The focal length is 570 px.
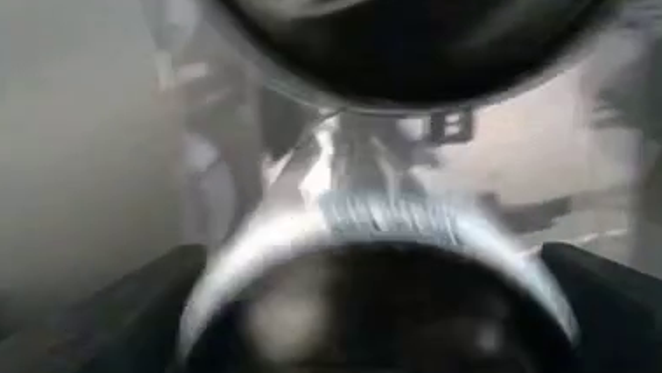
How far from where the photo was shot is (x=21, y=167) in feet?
0.769

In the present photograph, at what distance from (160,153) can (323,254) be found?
172 millimetres

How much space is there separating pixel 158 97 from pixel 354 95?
17.7 centimetres

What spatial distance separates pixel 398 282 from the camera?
0.077 meters

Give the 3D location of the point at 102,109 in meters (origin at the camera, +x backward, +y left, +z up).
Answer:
(-0.227, 0.093, 0.031)

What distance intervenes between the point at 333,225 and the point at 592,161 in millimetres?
188

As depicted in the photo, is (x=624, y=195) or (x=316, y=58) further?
(x=624, y=195)

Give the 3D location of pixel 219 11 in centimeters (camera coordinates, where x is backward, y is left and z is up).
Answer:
(-6.4, 1.3, 2.0)

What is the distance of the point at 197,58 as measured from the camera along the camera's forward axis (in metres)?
0.221

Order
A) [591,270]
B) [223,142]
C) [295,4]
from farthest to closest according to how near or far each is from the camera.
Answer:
[223,142], [591,270], [295,4]

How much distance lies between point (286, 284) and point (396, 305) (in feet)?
0.050

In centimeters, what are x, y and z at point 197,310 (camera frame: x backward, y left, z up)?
(-8.2, 1.9, -1.8)

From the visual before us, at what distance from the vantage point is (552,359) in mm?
80

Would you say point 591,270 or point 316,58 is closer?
point 316,58

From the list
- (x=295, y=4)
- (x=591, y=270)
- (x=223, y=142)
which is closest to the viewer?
(x=295, y=4)

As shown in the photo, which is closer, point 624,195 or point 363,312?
point 363,312

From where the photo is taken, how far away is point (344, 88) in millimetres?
66

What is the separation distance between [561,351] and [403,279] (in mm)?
25

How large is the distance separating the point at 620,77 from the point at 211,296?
0.202 metres

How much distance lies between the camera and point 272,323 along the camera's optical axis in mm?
77

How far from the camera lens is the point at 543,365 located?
7.9 centimetres

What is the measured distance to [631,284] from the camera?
0.088 metres

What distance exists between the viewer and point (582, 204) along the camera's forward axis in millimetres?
237
